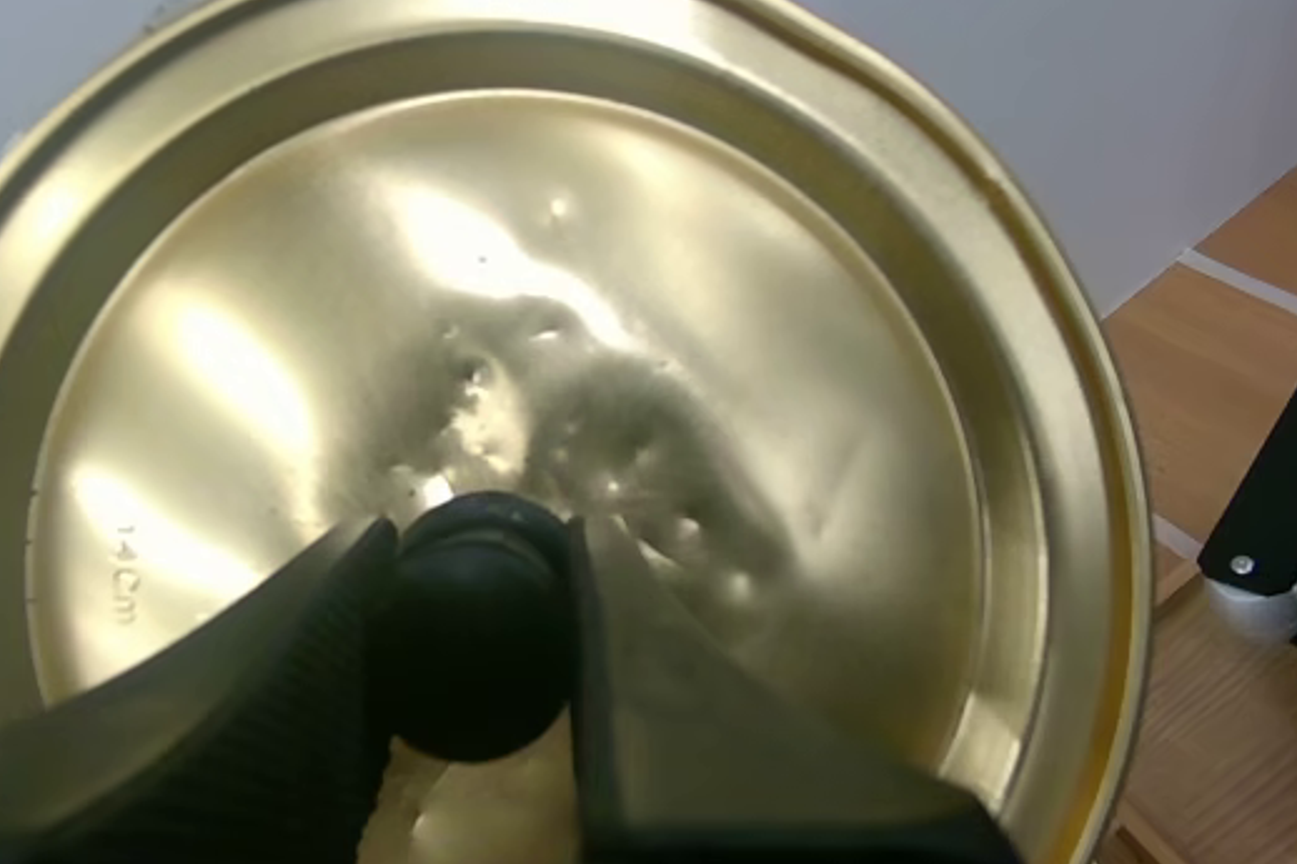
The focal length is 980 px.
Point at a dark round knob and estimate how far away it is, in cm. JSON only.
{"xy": [476, 619], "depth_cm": 11.5}
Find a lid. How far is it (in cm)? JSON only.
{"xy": [554, 219], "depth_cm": 15.3}
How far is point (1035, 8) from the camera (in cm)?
46.9
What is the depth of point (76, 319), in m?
0.15
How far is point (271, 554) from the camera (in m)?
0.15
